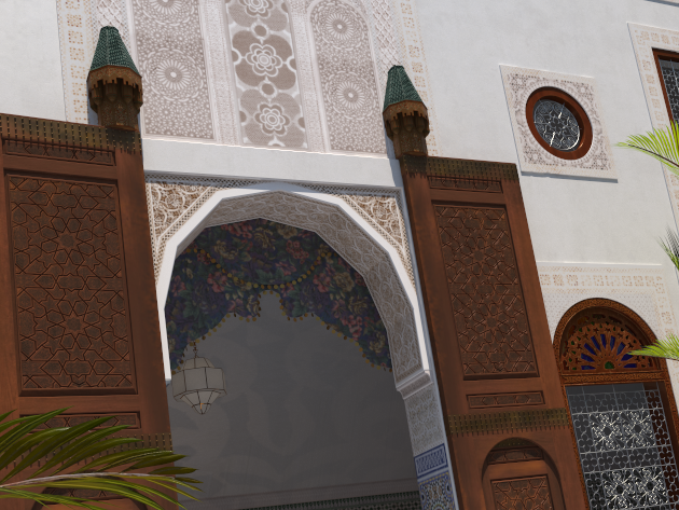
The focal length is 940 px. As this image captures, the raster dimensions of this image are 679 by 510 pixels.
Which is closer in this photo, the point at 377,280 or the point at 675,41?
the point at 377,280

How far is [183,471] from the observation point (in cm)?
248

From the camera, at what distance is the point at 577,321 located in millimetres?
4187

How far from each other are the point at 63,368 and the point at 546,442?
6.22ft

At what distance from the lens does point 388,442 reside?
6.13 metres

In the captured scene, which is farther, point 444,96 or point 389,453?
point 389,453

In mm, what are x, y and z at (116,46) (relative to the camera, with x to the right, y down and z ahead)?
(-811, -752, 3675)

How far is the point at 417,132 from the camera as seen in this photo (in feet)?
13.4

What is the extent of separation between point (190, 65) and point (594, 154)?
196 centimetres

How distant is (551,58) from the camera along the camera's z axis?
471 centimetres

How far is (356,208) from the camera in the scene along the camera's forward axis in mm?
3917

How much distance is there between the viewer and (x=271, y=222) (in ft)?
13.3

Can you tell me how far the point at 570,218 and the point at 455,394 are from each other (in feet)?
3.84

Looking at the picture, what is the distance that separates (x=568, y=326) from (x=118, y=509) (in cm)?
212

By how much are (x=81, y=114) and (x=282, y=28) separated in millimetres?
974

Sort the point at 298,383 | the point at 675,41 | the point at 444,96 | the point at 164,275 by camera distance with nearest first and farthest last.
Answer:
the point at 164,275, the point at 444,96, the point at 675,41, the point at 298,383

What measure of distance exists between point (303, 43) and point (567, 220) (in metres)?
1.41

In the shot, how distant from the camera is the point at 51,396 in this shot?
3.08m

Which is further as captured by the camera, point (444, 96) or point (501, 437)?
point (444, 96)

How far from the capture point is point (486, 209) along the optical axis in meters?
4.11

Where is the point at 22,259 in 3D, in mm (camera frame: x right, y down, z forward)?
(-1037, 22, 3216)

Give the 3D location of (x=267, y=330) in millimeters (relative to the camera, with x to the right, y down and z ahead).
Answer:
(-459, 489, 6115)

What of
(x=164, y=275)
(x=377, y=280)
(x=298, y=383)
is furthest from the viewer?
(x=298, y=383)
